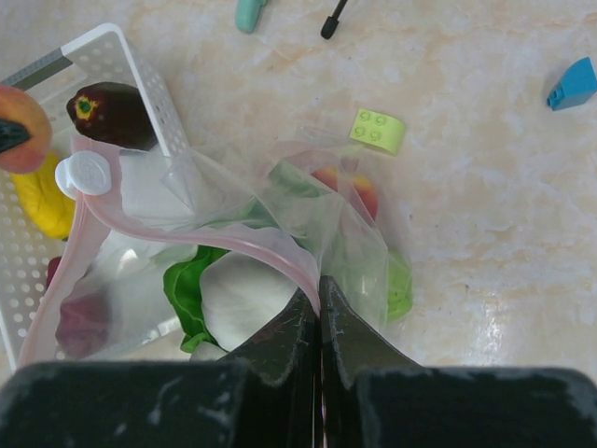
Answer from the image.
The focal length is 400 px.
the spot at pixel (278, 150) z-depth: 43 cm
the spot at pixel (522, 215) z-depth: 36 cm
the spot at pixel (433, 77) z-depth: 40 cm
